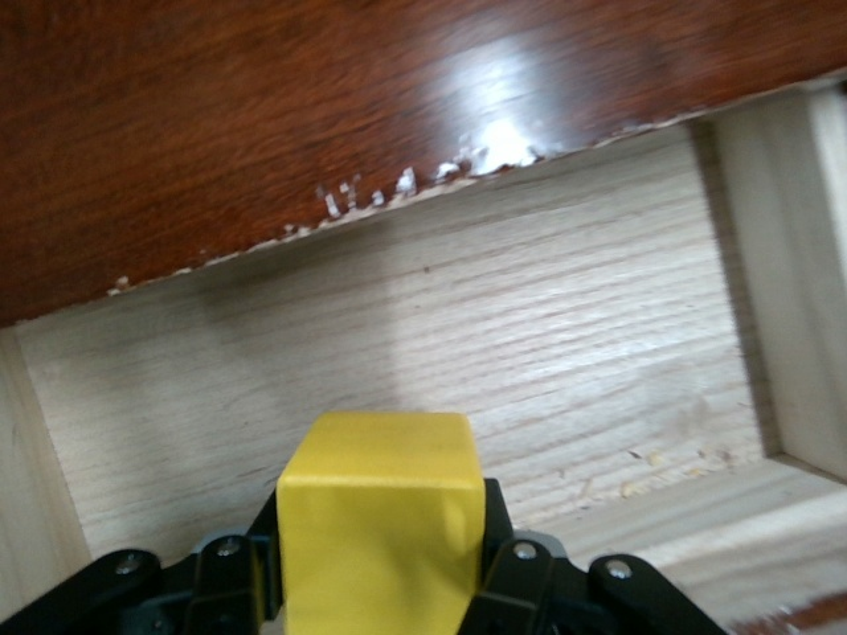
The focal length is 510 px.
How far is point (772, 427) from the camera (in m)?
0.224
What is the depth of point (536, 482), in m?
0.222
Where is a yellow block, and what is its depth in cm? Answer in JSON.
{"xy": [380, 490], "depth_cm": 12.0}
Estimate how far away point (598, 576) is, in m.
0.104
